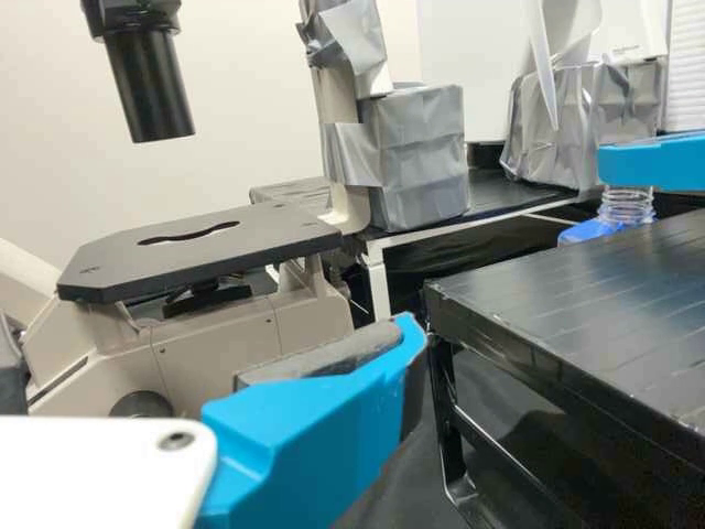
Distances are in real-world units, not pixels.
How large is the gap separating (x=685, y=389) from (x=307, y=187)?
65.6 cm

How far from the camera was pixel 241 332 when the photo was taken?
370 mm

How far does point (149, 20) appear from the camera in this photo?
317mm

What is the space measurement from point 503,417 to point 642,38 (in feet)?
1.14

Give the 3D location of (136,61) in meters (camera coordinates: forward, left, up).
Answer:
(0.326, 0.145, 0.137)

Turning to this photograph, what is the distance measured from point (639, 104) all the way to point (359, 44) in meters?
0.27

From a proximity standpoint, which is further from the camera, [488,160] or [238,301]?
[488,160]

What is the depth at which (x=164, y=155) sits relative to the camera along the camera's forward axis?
2.983 feet

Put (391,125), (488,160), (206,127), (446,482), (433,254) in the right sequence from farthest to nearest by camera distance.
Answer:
(206,127) > (433,254) > (488,160) > (391,125) > (446,482)

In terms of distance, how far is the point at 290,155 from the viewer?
979 mm

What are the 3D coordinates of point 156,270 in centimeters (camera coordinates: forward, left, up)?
(31.4, 12.7, -0.4)

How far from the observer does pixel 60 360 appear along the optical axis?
352 millimetres

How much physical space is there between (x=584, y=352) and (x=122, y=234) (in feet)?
1.28

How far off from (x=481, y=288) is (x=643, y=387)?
111 mm

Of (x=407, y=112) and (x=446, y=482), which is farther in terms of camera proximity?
(x=407, y=112)

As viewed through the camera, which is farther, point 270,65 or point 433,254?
point 270,65

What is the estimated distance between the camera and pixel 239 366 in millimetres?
375

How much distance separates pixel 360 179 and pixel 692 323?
24.8 cm

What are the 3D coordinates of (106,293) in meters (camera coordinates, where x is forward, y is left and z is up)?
(0.295, 0.150, -0.018)

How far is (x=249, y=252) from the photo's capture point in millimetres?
321

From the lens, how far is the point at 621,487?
298 mm

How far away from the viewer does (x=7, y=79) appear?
0.82 m

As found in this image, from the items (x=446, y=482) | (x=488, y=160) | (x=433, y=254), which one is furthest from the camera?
(x=433, y=254)
